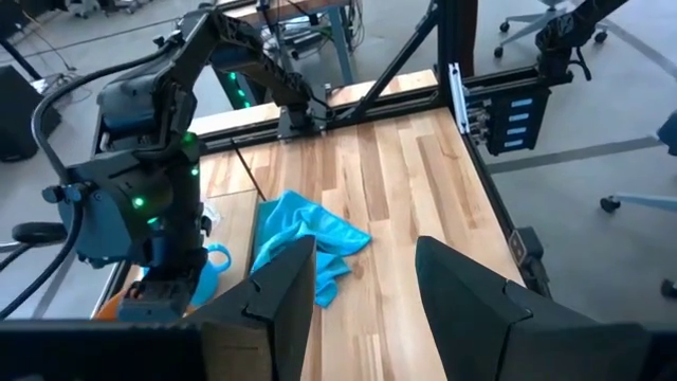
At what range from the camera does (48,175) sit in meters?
2.691

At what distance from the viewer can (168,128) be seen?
308mm

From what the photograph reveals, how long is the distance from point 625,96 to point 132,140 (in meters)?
2.595

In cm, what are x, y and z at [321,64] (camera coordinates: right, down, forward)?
(-16.2, -106.2, 281.1)

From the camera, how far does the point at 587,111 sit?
1.998 meters

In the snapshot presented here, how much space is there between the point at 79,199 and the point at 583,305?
1594 mm

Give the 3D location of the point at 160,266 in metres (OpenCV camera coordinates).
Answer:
(-0.175, 0.070, 0.330)

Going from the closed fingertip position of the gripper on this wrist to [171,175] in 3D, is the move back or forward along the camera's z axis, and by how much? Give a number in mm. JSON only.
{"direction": "forward", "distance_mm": 203}

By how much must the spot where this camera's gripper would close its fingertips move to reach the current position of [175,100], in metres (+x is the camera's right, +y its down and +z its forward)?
(-0.165, -0.106, 0.209)

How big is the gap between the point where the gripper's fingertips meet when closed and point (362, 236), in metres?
0.529

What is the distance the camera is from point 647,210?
4.930 ft

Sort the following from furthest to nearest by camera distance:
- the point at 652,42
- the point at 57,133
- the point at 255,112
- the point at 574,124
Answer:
the point at 57,133
the point at 652,42
the point at 574,124
the point at 255,112

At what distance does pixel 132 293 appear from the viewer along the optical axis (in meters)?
0.318

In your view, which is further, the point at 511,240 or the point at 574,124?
the point at 574,124

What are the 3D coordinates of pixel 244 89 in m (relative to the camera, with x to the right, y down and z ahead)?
(-0.608, -0.660, 2.170)

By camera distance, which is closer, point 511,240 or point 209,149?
point 511,240

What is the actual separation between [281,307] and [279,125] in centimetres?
86.5

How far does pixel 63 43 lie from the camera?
469.0cm

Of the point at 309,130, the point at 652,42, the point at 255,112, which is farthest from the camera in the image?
the point at 652,42

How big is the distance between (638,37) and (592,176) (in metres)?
1.458

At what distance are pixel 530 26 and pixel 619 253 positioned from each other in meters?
1.942

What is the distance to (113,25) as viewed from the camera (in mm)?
4862

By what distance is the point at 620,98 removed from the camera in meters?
2.009

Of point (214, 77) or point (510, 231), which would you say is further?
point (214, 77)

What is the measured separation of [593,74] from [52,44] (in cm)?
618.4

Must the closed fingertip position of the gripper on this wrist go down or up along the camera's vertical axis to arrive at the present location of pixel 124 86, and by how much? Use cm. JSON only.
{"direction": "up", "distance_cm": 11.6}

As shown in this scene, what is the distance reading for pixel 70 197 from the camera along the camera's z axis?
24.9 cm
